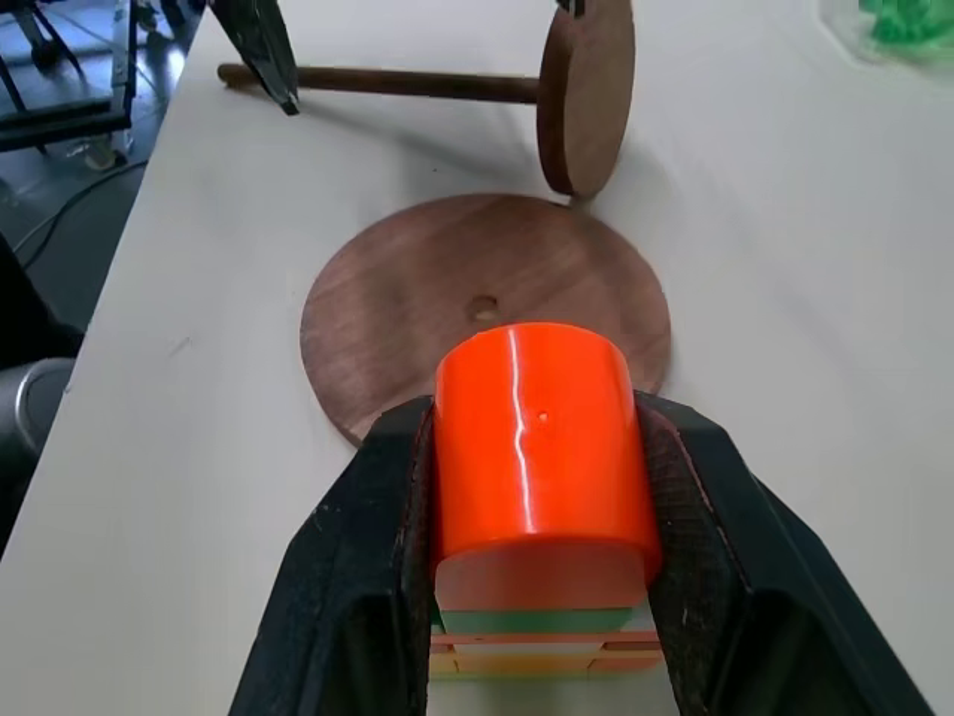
(1) Say the depth of the rounded orange block.
Solution: 7.7 cm.
(2) Does the rounded orange block measure less than 6.4 cm from side to side? True or false?
Solution: True.
